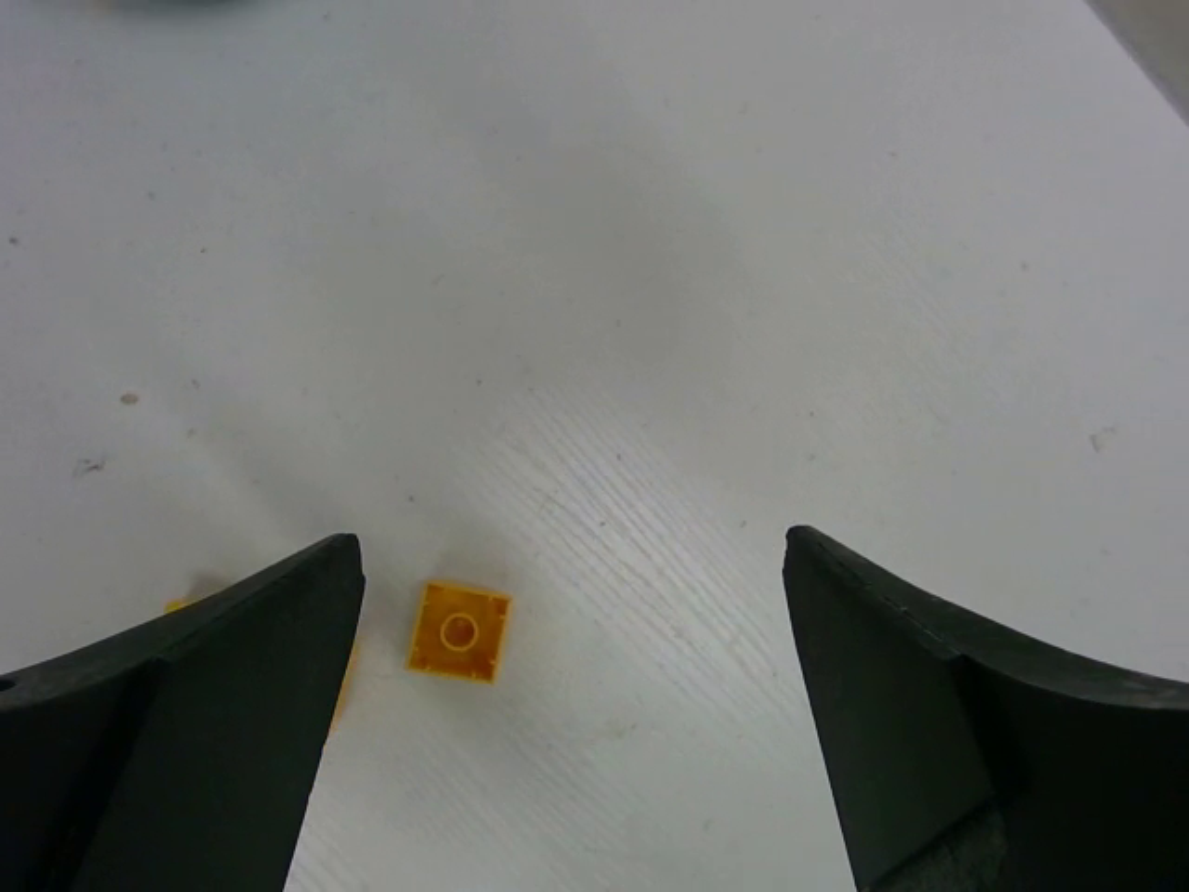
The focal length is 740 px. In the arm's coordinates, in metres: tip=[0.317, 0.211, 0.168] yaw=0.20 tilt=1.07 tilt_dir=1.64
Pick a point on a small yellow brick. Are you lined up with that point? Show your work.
Small yellow brick: pixel (461, 630)
Going straight down, the gripper lands at: (501, 567)
Offset right in the picture ≈ -0.016 m
Offset up in the picture ≈ -0.023 m
Picture right, in the arm's axes = (cos(yaw), sin(yaw)) = (cos(0.20), sin(0.20)) = (0.980, 0.199)
Picture up, in the arm's axes = (-sin(yaw), cos(yaw)) = (-0.199, 0.980)
Move = offset right · picture right + offset up · picture up = -0.016 · (0.980, 0.199) + (-0.023) · (-0.199, 0.980) = (-0.011, -0.026) m
Target = tip + move = (0.317, 0.211) + (-0.011, -0.026) = (0.306, 0.185) m
Distance to move = √((-0.011)² + (-0.026)²) = 0.028 m
Lined up (within 0.02 m)? 0.028 ≥ 0.02, so no
